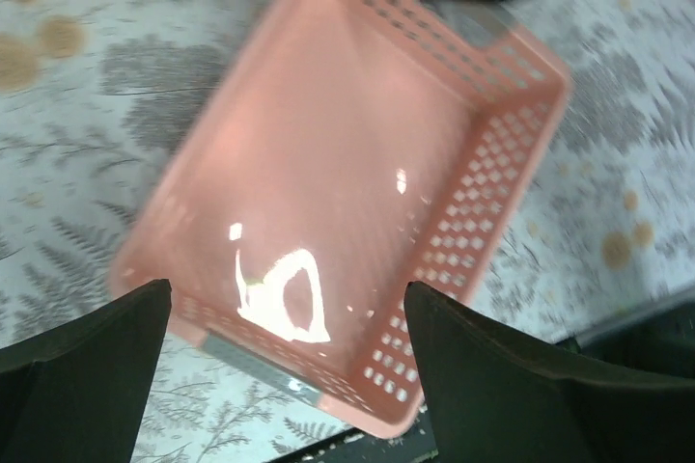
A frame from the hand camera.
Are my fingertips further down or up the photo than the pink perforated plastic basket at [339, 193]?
down
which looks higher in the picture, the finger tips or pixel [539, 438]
the finger tips
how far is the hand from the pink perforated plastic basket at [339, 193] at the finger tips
20.3 cm
